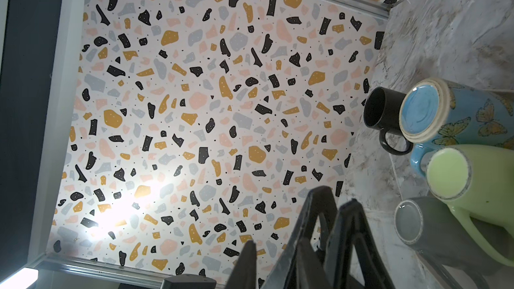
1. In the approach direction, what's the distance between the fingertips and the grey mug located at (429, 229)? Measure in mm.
119 mm
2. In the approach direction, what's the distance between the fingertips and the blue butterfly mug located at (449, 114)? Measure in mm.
172 mm
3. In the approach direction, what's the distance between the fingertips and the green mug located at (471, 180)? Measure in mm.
112 mm
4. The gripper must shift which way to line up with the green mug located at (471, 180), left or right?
right
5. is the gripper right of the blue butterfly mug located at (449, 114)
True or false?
false
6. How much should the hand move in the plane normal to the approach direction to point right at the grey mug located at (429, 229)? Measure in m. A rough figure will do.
0.18 m to the right and 0.13 m down
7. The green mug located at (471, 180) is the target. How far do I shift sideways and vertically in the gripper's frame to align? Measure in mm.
191 mm to the right and 55 mm down
